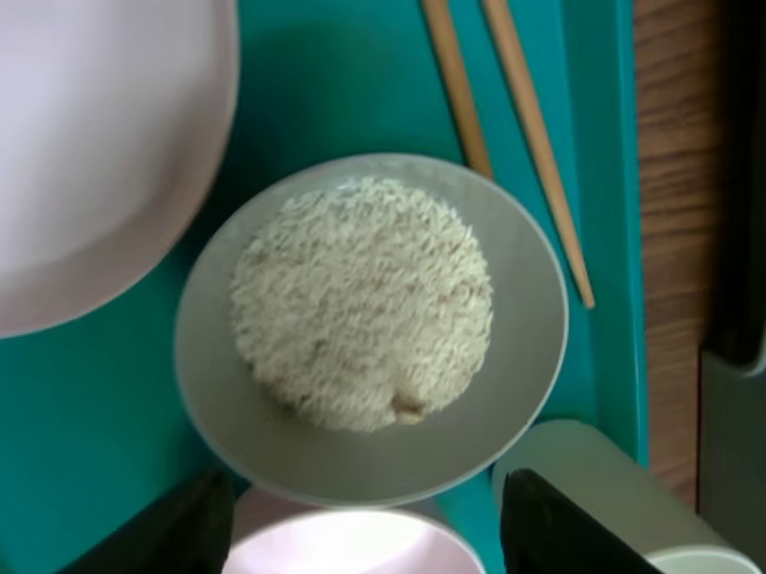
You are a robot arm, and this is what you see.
Relative to my fingers, the rice bowl at (x=211, y=382) is on my left.
Relative to my fingers, the plate at (x=4, y=150) is on my left.
The plate at (x=4, y=150) lies ahead of the gripper tips, along the gripper axis, by 10.2 cm.
On the wrist cam picture, the plate at (x=4, y=150) is away from where the fingers aim, vertically, by 4.0 cm up.
The forward offset of the rice bowl at (x=211, y=382) from the gripper's fingertips along the gripper's axis is 7.5 cm.
